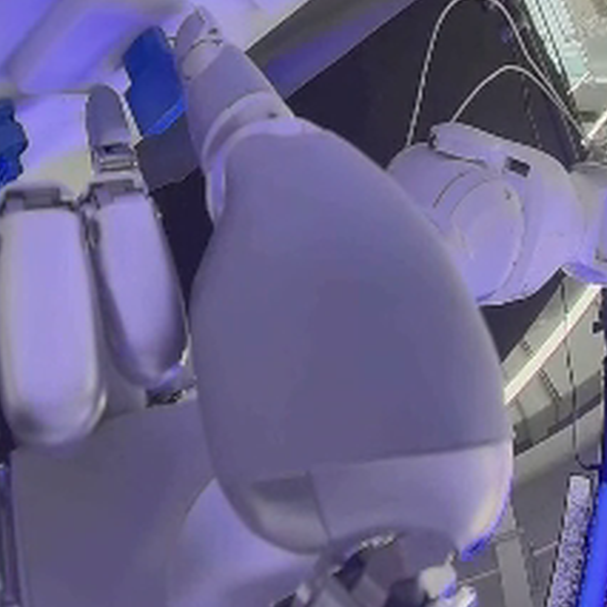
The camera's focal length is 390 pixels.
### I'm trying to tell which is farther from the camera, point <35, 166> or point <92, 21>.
point <35, 166>

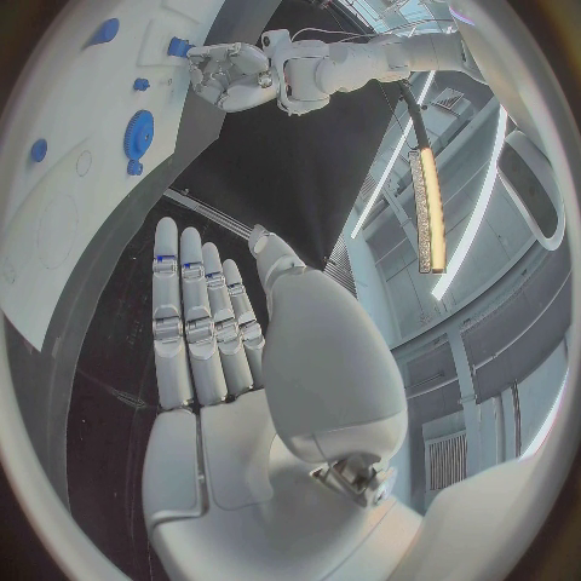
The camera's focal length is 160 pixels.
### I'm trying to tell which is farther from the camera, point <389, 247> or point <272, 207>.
point <389, 247>

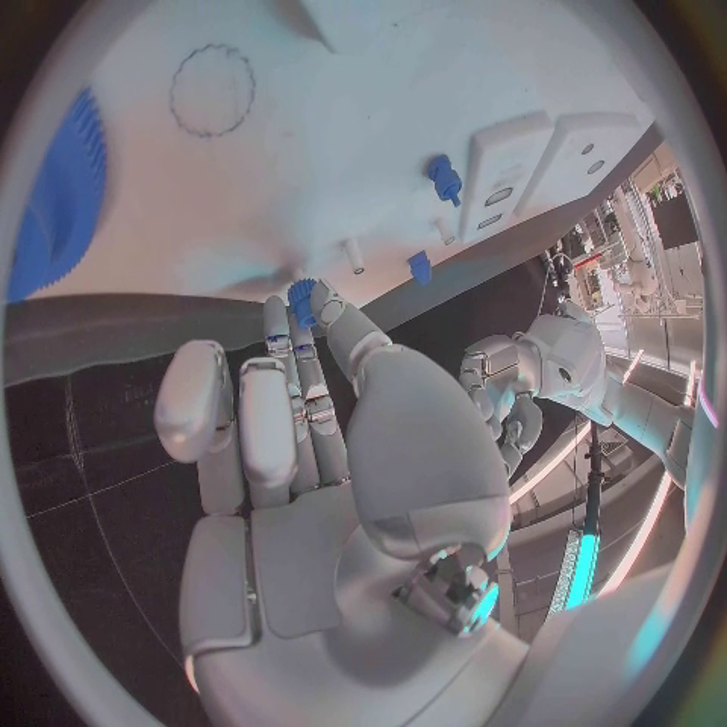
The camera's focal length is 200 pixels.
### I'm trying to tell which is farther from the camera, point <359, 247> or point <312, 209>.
point <359, 247>

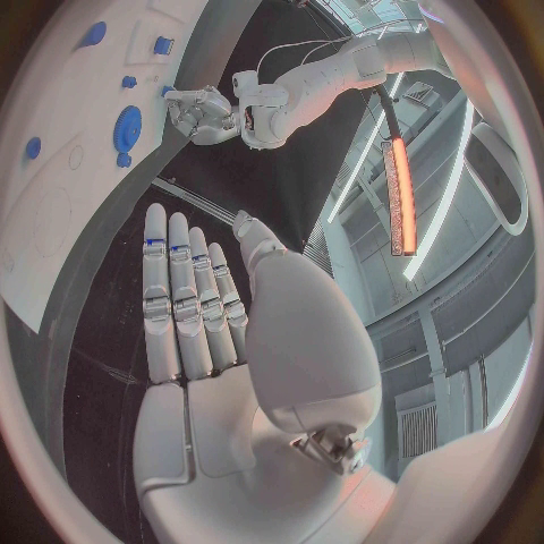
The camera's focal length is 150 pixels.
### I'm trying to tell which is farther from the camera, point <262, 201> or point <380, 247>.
point <380, 247>

